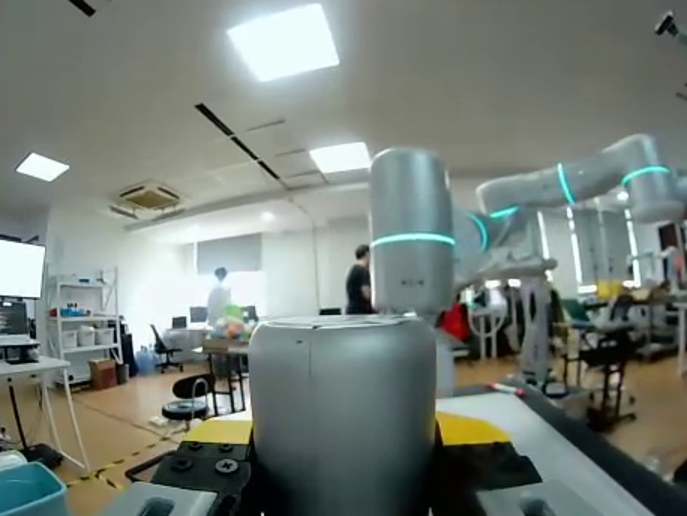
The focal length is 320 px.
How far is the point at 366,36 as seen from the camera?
1.697 m

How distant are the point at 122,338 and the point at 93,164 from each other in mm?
2784

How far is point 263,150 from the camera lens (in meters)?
3.149

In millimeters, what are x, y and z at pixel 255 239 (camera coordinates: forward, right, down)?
(5336, -1509, -332)

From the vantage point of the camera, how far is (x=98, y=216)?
3.943m

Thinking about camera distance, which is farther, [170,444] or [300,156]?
[300,156]

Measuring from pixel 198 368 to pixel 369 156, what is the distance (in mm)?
4196

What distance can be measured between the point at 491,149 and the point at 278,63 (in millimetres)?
2578

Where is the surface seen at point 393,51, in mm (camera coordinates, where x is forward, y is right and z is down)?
(1847, 333, -1435)

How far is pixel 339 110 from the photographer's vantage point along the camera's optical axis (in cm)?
256.8

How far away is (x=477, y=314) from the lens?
14.503 feet

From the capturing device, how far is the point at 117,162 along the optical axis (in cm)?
267.5

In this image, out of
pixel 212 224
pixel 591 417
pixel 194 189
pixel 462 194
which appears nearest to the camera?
pixel 591 417

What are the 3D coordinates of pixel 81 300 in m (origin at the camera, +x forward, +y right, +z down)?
(3.498, -3.887, 0.552)

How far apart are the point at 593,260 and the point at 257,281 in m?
5.419

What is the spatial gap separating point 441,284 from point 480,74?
96.09 inches

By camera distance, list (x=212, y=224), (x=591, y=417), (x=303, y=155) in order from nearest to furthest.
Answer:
(x=591, y=417), (x=303, y=155), (x=212, y=224)

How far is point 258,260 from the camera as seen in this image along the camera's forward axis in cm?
527.0

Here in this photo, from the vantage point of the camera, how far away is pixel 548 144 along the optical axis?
9.787ft

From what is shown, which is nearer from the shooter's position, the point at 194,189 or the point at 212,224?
the point at 194,189

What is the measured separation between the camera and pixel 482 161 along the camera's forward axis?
11.701ft

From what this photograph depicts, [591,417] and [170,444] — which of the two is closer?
[591,417]

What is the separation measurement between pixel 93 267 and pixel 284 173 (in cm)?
333.2
